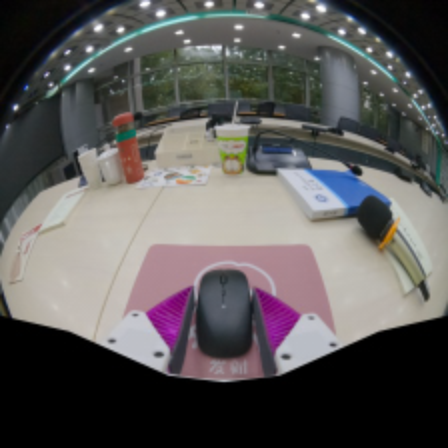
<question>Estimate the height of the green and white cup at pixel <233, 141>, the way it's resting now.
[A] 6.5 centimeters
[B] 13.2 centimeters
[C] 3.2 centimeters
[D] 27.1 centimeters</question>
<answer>B</answer>
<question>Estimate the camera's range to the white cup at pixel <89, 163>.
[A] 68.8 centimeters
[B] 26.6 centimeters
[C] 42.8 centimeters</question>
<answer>C</answer>
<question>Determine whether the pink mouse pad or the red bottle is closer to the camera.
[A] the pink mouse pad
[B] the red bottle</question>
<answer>A</answer>
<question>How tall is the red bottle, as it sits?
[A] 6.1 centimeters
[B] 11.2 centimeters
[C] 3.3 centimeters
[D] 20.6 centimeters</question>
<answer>D</answer>
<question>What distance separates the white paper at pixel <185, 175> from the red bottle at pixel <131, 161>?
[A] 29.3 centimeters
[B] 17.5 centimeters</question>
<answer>B</answer>
